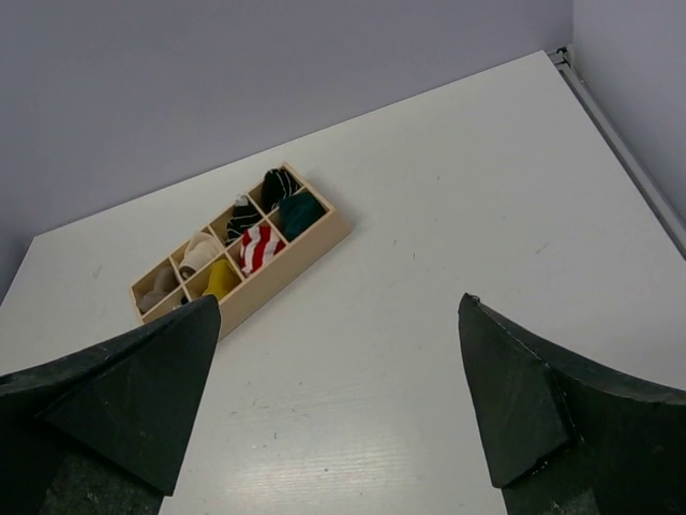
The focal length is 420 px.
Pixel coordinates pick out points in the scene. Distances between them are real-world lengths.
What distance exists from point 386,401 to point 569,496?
39.3 cm

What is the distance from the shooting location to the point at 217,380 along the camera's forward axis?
54.5cm

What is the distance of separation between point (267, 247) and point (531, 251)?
1.105ft

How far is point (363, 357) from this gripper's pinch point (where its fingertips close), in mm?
354

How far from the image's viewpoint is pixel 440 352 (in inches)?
18.06

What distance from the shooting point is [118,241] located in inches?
31.45

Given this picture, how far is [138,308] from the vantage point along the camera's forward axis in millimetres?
597

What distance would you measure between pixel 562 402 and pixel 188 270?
60.0 centimetres

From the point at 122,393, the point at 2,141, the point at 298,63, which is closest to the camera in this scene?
the point at 122,393

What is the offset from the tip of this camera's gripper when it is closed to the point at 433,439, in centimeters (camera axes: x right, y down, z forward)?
(8.6, 16.3, 26.5)

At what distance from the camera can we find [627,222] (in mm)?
461

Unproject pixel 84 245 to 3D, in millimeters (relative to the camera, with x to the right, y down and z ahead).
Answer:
(-538, -21, 840)

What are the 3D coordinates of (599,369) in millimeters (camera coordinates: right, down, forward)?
(51, 23, 85)

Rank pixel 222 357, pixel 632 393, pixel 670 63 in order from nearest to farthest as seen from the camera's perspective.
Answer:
1. pixel 632 393
2. pixel 670 63
3. pixel 222 357

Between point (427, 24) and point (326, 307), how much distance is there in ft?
1.48

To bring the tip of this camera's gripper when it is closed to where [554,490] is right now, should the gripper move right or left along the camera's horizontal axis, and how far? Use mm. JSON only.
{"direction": "right", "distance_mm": 43}

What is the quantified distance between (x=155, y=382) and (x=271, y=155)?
710 millimetres

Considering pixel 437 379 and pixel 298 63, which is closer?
pixel 437 379

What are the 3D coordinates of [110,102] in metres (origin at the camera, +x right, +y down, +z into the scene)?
(-0.402, -0.255, 0.697)

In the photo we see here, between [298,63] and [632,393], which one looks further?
[298,63]

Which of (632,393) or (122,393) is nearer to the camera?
(632,393)

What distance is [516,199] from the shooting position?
0.53 metres

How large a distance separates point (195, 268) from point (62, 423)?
561mm

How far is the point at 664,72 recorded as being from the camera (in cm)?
44.0

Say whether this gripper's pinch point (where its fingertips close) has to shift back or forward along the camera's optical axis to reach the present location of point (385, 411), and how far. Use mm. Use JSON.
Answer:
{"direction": "forward", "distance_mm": 296}

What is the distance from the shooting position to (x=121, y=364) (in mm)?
89

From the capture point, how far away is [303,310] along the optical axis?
21.82 inches
